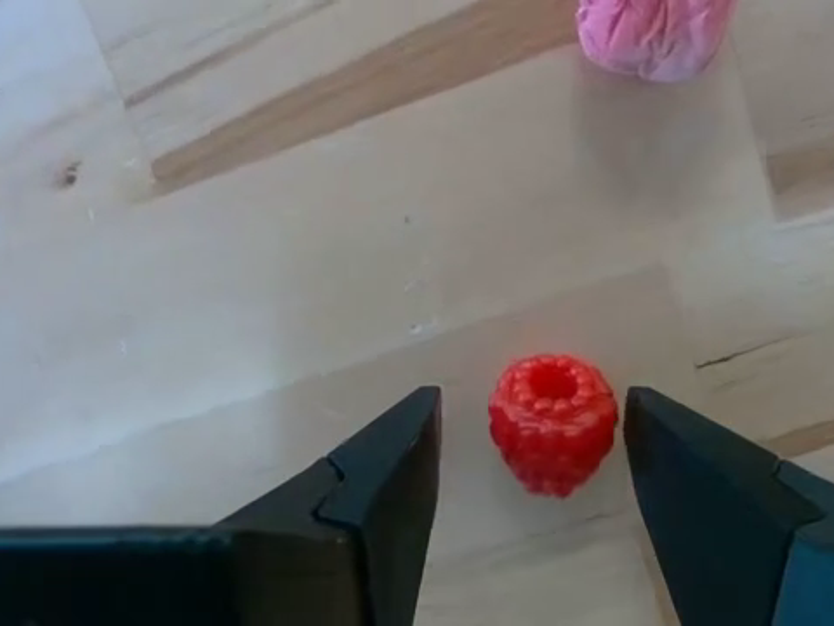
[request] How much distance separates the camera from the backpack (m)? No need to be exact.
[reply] not in view
[request] Find the red raspberry. Give the pixel, then the depth in m.
[reply] <551, 423>, 0.10 m
